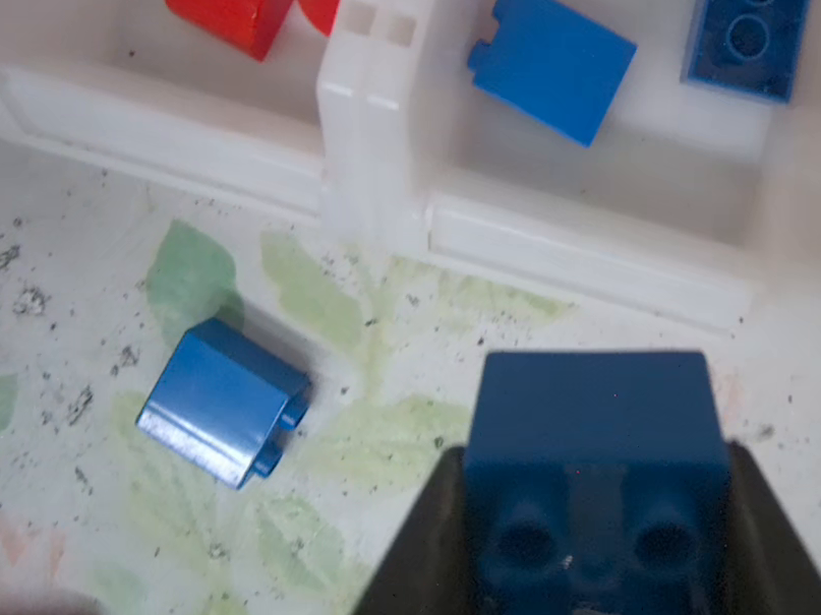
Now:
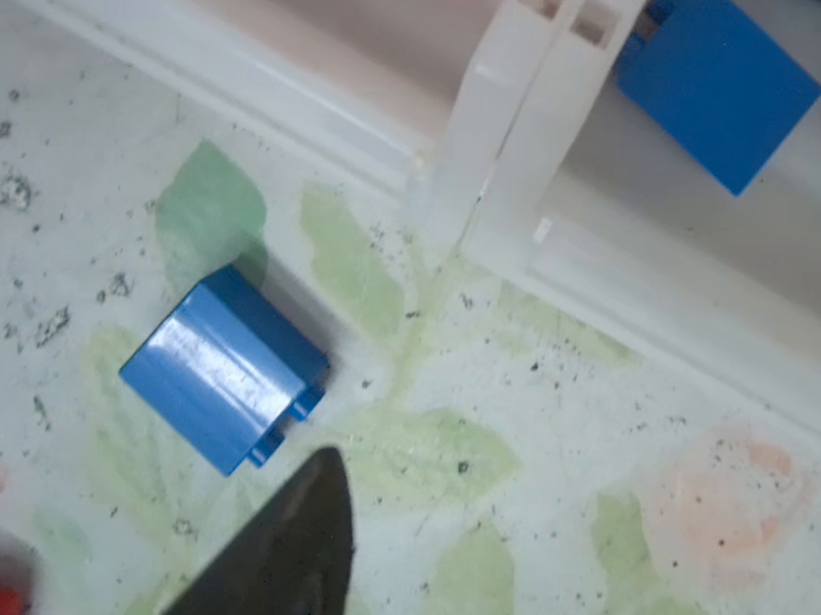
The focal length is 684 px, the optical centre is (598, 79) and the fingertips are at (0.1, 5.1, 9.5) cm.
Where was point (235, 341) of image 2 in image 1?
[223, 375]
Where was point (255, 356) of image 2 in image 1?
[243, 384]
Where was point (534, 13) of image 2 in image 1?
[355, 35]
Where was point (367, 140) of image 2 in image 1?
[294, 178]
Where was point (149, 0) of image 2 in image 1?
[103, 110]
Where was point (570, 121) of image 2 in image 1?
[403, 109]
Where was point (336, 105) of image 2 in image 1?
[264, 156]
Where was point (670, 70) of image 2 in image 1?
[514, 61]
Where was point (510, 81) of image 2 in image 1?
[351, 91]
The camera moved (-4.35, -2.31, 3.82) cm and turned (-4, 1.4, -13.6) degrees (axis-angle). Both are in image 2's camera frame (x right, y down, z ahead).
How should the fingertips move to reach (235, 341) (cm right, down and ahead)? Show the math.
In image 1: (223, 375)
Lens distortion: small
Corrected for the turn = (223, 375) rotated by (4, -1.4, 13.6) degrees = (157, 228)
Shift in y = 228 - 341 = -113 px
Pixels from centre = 228 - 79 = 149 px
Depth = (focal length * move down - pixels from centre * move ahead) / shift = (684 * (-2.31) - 149 * 3.82) / (-113) = (-1580.04 - 569.18) / (-113) = -2149.22 / (-113) = 19.0 cm
Right of the camera: about -10.1 cm
Down from the camera: about 6.8 cm
From the fingertips = (right, down, depth) - fingertips = (-10.1, 6.8, 19.0) - (0.1, 5.1, 9.5) = (-10.2, 1.7, 9.5) cm
Would closing now pinch that exact spot? no
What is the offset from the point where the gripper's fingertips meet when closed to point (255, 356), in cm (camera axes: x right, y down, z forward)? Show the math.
In image 1: (243, 384)
Lens distortion: small
Corrected for the turn = (243, 384) rotated by (4, -1.4, 13.6) degrees = (174, 241)
Shift in y = 241 - 356 = -115 px
Pixels from centre = 241 - 79 = 162 px
Depth = (focal length * move down - pixels from centre * move ahead) / shift = (684 * (-2.31) - 162 * 3.82) / (-115) = (-1580.04 - 618.84) / (-115) = -2198.88 / (-115) = 19.1 cm
Right of the camera: about -9.6 cm
Down from the camera: about 7.2 cm
From the fingertips = (right, down, depth) - fingertips = (-9.6, 7.2, 19.1) - (0.1, 5.1, 9.5) = (-9.7, 2.1, 9.6) cm
Would closing now pinch that exact spot? no
